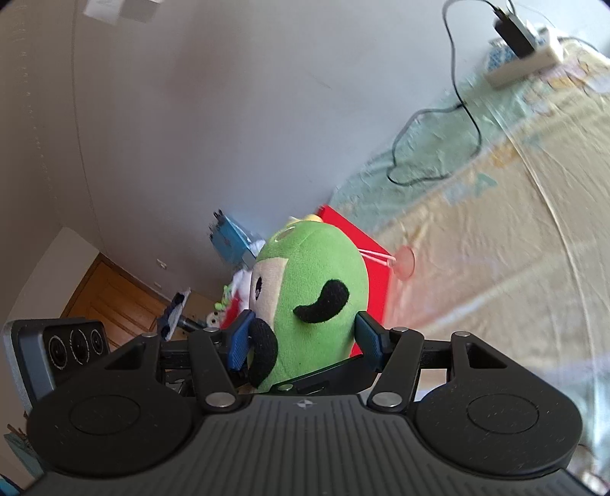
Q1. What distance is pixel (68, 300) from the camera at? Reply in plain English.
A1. From where the picture was taken, pixel (68, 300) is about 1966 millimeters away.

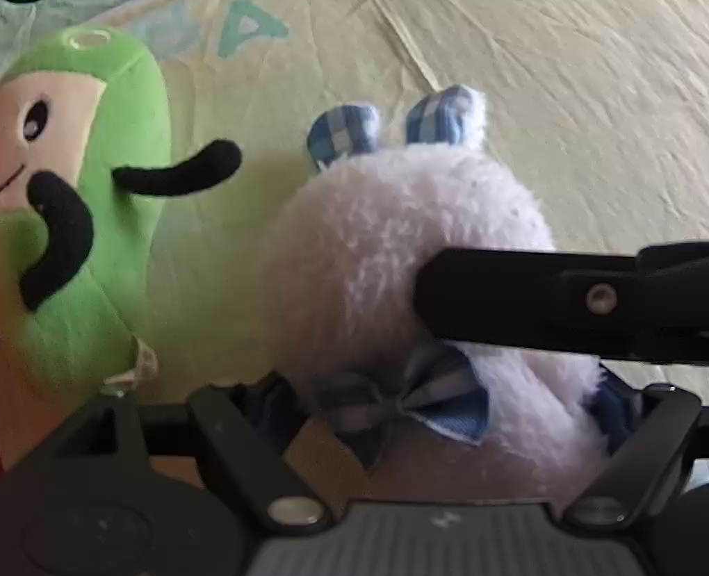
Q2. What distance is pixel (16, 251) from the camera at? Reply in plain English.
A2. From where the picture was taken, pixel (16, 251) is about 123 millimeters away.

